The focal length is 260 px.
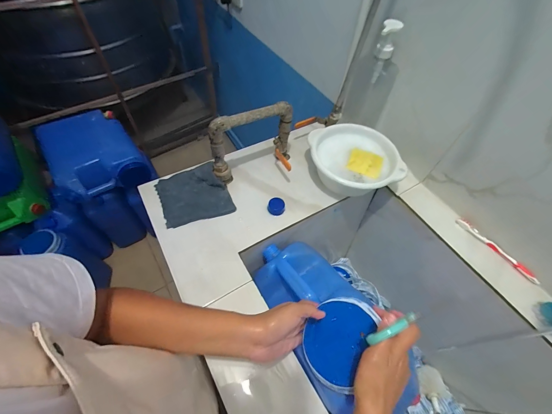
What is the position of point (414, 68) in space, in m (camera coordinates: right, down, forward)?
(0.315, -0.314, 0.588)

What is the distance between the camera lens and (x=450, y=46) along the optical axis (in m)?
0.51

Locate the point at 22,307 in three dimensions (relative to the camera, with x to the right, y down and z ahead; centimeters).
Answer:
(-19.6, 7.8, 20.0)

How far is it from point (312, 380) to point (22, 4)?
1.65 meters

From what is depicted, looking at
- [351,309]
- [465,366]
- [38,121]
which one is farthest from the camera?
[38,121]

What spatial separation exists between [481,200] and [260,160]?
0.51 meters

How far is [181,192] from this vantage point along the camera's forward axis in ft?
2.00

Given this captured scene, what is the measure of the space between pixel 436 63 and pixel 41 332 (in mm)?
740

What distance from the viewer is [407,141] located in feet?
2.18

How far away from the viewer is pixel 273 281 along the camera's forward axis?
1.686 feet

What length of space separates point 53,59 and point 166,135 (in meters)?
0.67

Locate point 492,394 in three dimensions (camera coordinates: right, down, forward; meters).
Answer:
(0.540, 0.467, 0.646)

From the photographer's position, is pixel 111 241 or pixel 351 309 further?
pixel 111 241

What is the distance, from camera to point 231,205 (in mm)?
589

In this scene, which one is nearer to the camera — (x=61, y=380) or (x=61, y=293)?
(x=61, y=380)

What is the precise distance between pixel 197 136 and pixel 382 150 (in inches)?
62.78

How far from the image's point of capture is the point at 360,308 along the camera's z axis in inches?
15.22

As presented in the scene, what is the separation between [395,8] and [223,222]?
1.969 feet

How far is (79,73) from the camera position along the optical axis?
4.555ft

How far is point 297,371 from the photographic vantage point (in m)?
0.42

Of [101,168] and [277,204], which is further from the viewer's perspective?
[101,168]

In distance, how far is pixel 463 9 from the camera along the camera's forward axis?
48.1cm

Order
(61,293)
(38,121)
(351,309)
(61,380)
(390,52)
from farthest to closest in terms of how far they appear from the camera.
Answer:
(38,121) → (390,52) → (351,309) → (61,293) → (61,380)
